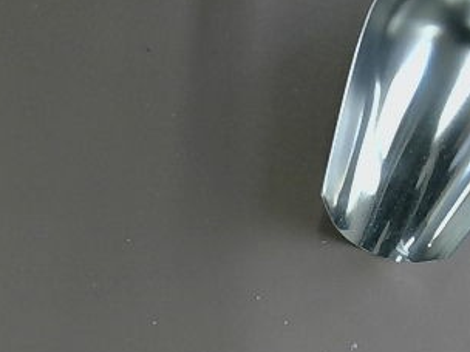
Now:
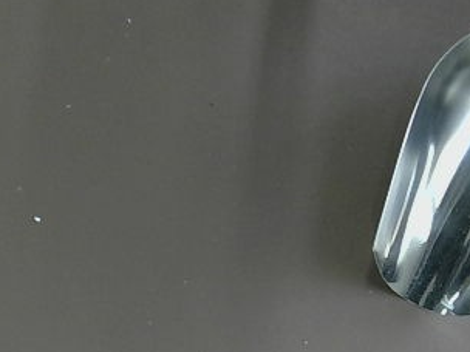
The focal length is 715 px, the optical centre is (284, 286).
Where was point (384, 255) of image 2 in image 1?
[333, 202]
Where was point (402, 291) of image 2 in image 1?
[356, 238]
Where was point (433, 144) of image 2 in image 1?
[380, 80]
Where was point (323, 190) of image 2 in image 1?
[270, 136]
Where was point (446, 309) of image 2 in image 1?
[401, 256]
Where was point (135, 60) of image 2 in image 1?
[63, 6]
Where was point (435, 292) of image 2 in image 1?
[389, 239]
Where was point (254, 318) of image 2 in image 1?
[202, 275]
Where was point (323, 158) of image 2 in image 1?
[268, 102]
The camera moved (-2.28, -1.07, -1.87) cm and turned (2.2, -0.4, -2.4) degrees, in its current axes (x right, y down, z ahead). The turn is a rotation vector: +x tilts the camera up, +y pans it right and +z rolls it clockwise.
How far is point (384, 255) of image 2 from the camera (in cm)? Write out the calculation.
Same point in image 1: (333, 202)
Lens distortion: small
With the camera's turn undone = (333, 202) rotated by (-2.2, 0.4, 2.4) degrees = (341, 232)
Shift in x = 341 - 384 = -43 px
Pixels from centre = 341 - 284 = 57 px
Depth = (focal length * move right - pixels from centre * move ahead) / shift = (715 * (-2.28) - 57 * (-1.87)) / (-43) = (-1630.2 - (-106.59)) / (-43) = -1523.61 / (-43) = 35.4 cm
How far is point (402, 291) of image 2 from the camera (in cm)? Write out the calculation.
Same point in image 1: (356, 238)
Lens distortion: small
With the camera's turn undone = (356, 238) rotated by (-2.2, 0.4, 2.4) degrees = (362, 269)
Shift in x = 362 - 402 = -40 px
Pixels from centre = 362 - 284 = 78 px
Depth = (focal length * move right - pixels from centre * move ahead) / shift = (715 * (-2.28) - 78 * (-1.87)) / (-40) = (-1630.2 - (-145.86)) / (-40) = -1484.34 / (-40) = 37.1 cm
